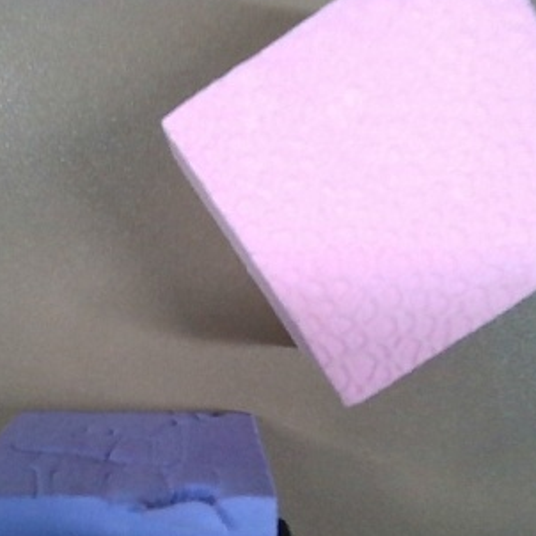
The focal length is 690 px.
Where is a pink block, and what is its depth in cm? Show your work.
Pixel: (405, 165)
Endpoints: (314, 15), (504, 309)
Size in pixels = sqrt((504 - 314)**2 + (309 - 15)**2) = 350 px
Physical size ~ 5.8 cm
Depth = focal length * physical size / size in pixels = 690 * 5.8 / 350 = 11.4 cm
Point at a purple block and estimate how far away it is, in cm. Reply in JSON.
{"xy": [114, 535], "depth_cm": 12.7}
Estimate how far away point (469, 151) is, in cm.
11.2
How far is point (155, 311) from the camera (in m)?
0.180
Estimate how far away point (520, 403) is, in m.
0.180
